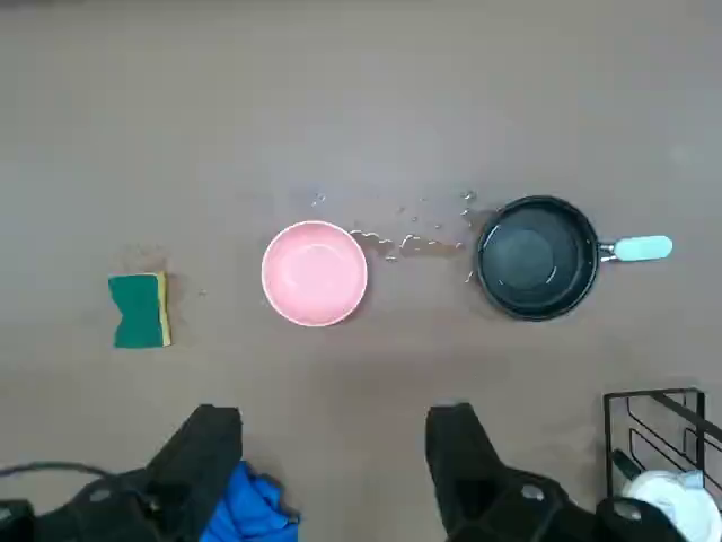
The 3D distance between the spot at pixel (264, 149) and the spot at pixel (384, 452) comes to 46 cm.
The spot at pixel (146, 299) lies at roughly 60 cm from the camera.
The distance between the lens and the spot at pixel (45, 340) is 62 cm.
